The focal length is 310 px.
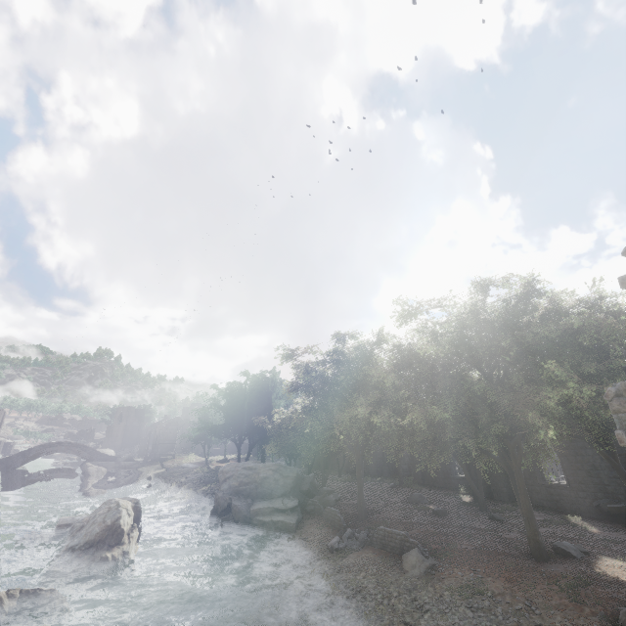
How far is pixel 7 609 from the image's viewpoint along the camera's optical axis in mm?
11578

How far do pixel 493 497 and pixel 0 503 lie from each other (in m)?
46.4

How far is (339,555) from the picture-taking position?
52.0 ft

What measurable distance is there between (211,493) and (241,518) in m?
10.6

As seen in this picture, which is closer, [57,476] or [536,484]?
[536,484]

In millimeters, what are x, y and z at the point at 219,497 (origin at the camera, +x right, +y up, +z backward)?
(-7041, -13898, -23594)

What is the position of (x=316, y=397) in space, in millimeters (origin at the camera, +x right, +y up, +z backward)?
(245, -6044, -22359)

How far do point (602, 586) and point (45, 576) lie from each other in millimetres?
22821

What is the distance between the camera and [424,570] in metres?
12.9

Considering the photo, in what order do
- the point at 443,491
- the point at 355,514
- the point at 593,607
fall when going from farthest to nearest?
1. the point at 443,491
2. the point at 355,514
3. the point at 593,607

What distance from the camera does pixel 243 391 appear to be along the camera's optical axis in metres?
38.4

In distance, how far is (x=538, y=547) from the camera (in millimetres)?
12695

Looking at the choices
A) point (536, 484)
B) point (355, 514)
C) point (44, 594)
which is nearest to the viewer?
point (44, 594)

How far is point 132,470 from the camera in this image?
1921 inches

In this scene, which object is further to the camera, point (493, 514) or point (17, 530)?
point (17, 530)

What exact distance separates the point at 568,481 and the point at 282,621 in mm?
20941

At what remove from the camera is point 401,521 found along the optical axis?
18297 millimetres

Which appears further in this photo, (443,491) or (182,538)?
(443,491)

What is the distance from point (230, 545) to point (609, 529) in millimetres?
21695

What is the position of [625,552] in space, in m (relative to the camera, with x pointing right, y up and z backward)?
(13.65, -10.45, -13.67)

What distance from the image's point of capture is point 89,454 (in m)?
50.6

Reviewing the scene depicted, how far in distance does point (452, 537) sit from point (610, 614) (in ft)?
22.2

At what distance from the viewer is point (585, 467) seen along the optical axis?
811 inches
